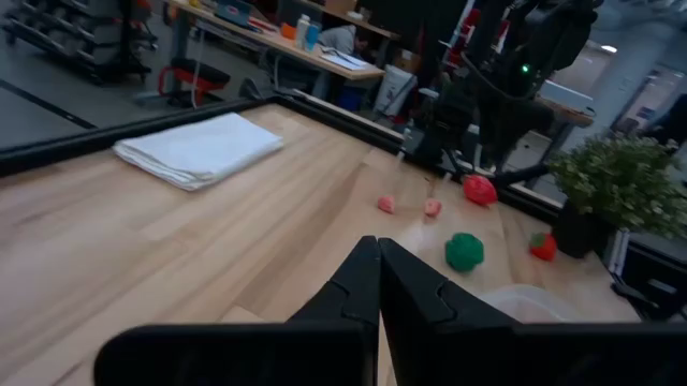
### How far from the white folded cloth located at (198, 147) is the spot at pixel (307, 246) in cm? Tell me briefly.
They're about 21.8 centimetres apart.

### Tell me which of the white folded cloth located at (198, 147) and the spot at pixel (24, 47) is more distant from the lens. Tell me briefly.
Probably the spot at pixel (24, 47).

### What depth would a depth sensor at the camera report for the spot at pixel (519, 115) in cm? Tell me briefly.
Approximately 45.6 centimetres.

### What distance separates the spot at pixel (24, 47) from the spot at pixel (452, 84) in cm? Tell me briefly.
About 372.7 centimetres, straight-line.

